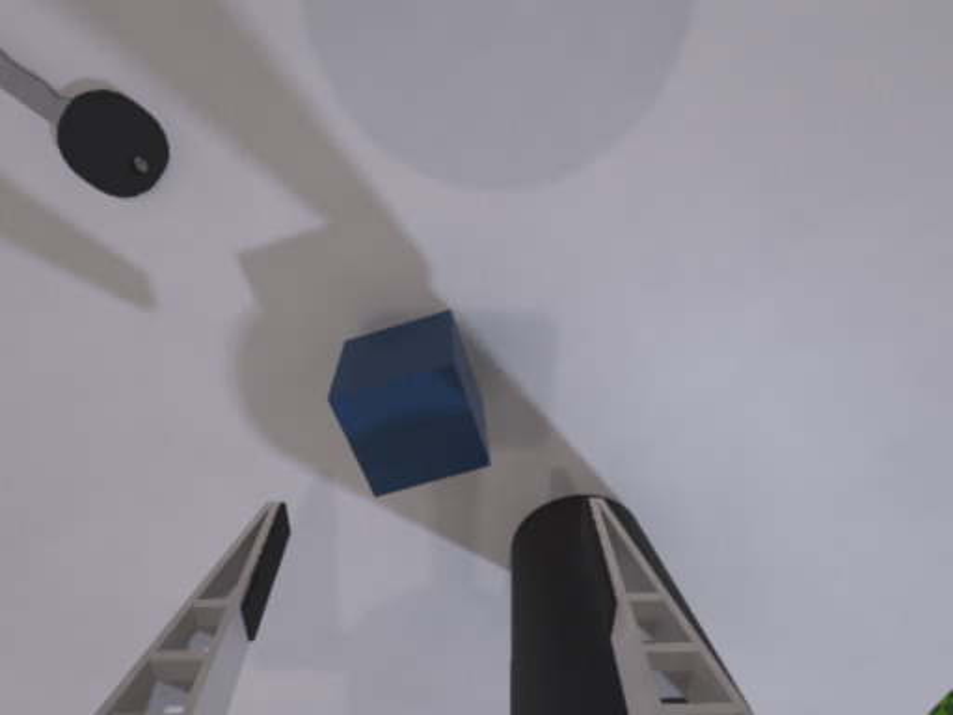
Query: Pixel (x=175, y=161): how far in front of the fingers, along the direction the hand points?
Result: 47 millimetres
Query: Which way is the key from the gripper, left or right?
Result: Left
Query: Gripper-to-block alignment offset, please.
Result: 6 millimetres left, then 20 millimetres up
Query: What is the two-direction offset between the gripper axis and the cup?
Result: 33 millimetres right, then 35 millimetres down
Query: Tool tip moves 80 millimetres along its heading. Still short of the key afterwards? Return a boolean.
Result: False
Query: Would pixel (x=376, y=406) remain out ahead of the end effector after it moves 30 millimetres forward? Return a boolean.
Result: False
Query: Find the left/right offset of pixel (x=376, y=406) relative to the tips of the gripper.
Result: 14 millimetres left
